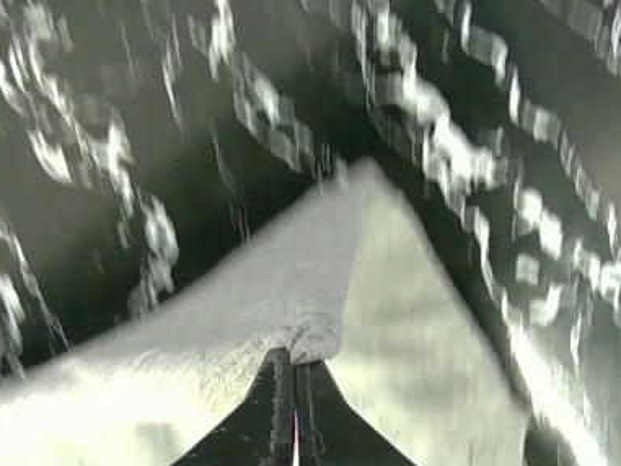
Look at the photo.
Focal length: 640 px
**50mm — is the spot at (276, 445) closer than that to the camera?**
no

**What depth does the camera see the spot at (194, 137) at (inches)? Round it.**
13in

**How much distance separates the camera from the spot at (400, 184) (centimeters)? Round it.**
32cm

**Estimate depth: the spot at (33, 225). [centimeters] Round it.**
36cm

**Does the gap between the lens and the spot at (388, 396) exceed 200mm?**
yes

